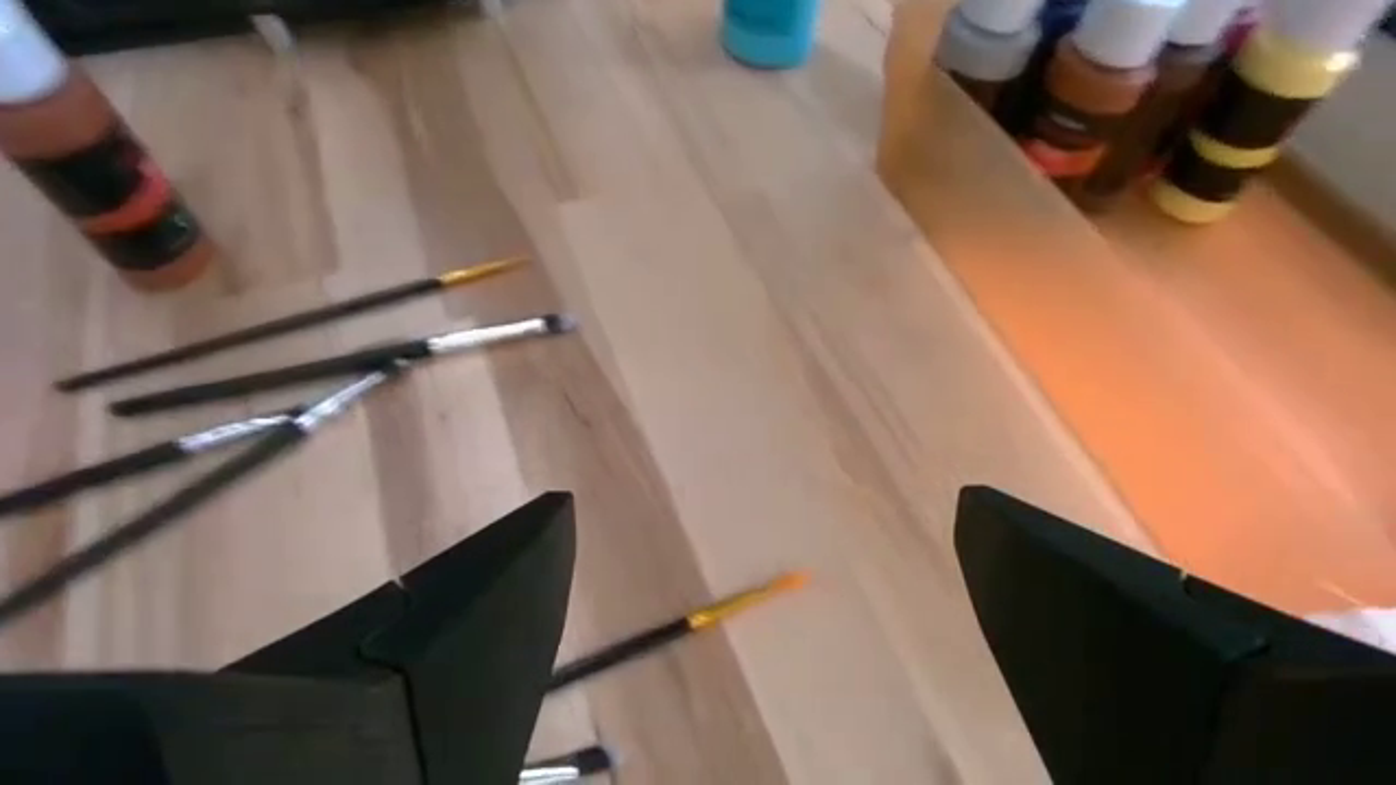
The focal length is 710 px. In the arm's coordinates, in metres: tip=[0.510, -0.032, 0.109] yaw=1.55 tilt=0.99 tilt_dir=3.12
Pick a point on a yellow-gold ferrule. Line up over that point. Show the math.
Yellow-gold ferrule: pixel (709, 613)
Where the gripper would land: (753, 689)
Gap right in the picture ~ -0.012 m
Gap up in the picture ~ 0.021 m
Picture right, in the arm's axes = (cos(yaw), sin(yaw)) = (cos(1.55), sin(1.55)) = (0.021, 1.000)
Picture up, in the arm's axes = (-sin(yaw), cos(yaw)) = (-1.000, 0.021)
Move = gap right * picture right + gap up * picture up = -0.012 * (0.021, 1.000) + 0.021 * (-1.000, 0.021) = (-0.021, -0.012) m
Goal = tip + move = (0.510, -0.032) + (-0.021, -0.012) = (0.489, -0.044) m
Distance to move = sqrt((-0.021)**2 + (-0.012)**2) = 0.024 m
Lined up before the move (within 0.02 m)? 0.024 >= 0.02, so no
